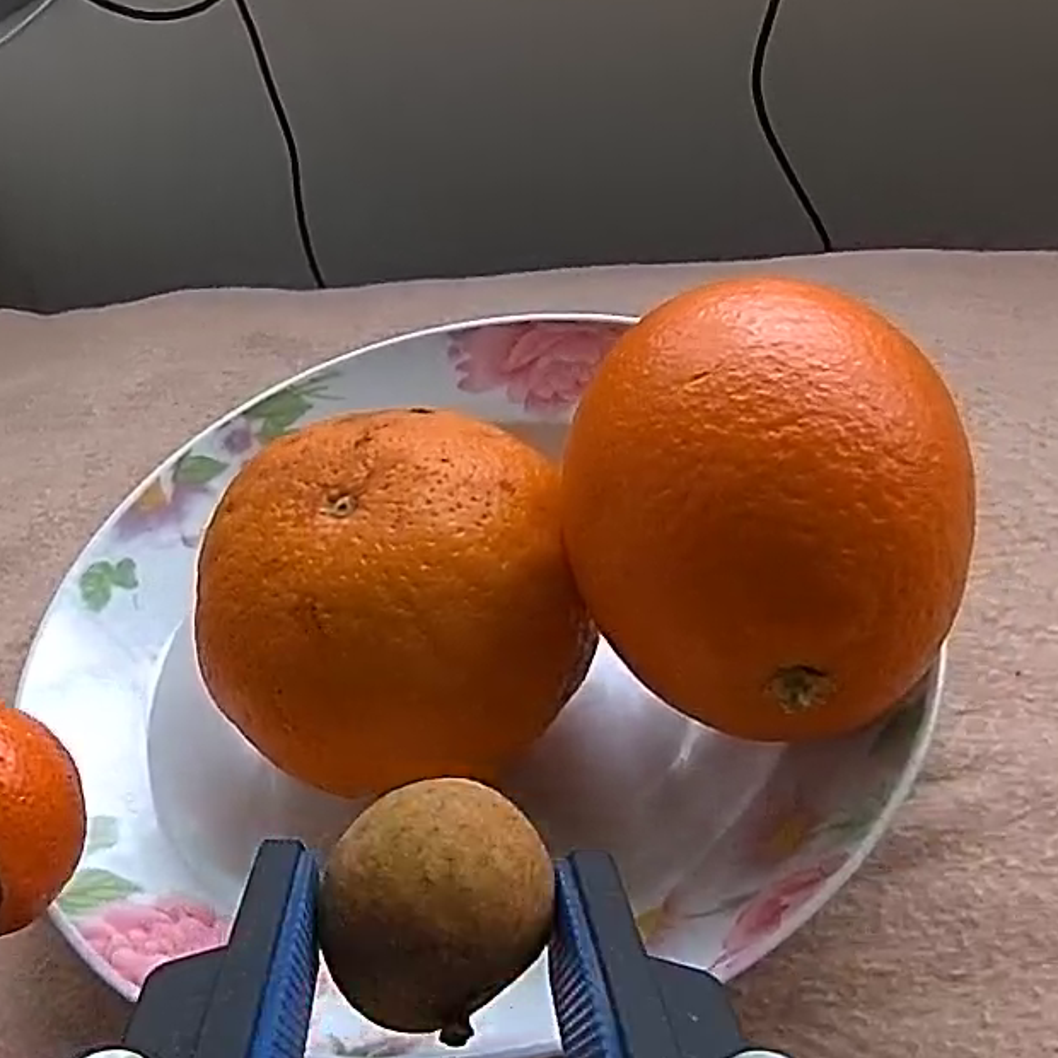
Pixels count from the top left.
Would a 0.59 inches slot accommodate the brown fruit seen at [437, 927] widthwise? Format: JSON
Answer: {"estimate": false}
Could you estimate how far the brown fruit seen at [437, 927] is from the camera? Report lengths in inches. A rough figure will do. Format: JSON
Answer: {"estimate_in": 4}
